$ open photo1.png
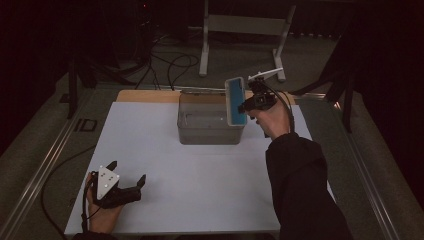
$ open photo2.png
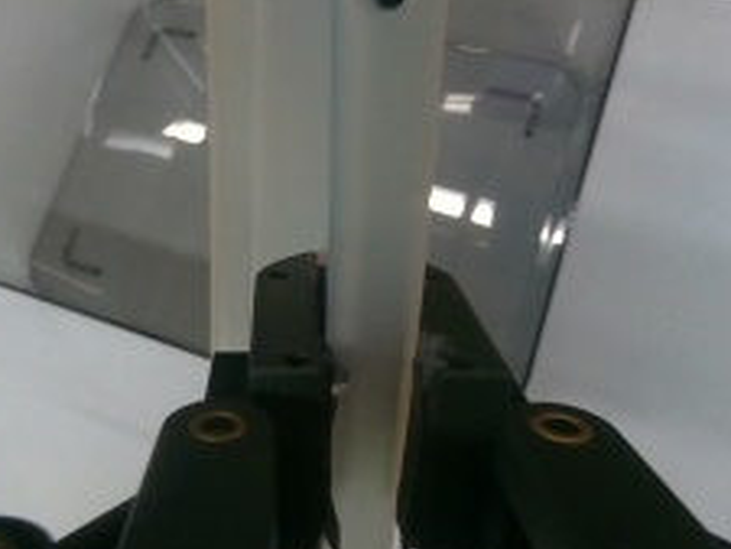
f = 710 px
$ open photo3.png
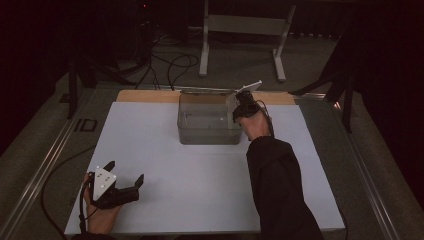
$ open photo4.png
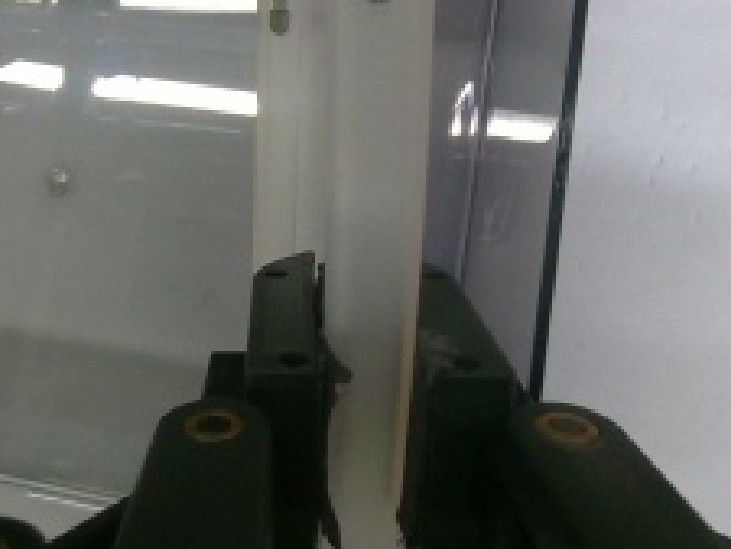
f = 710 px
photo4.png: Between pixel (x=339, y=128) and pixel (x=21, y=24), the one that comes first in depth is pixel (x=339, y=128).
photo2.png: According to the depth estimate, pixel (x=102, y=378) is 301 mm from the camera.
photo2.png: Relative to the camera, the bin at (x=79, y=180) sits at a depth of 327 mm.
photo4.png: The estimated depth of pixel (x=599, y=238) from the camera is 184 mm.
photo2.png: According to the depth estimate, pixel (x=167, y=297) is 306 mm from the camera.
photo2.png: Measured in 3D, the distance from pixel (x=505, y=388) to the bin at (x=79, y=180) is 297 mm.
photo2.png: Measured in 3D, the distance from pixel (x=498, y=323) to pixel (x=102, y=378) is 171 mm.
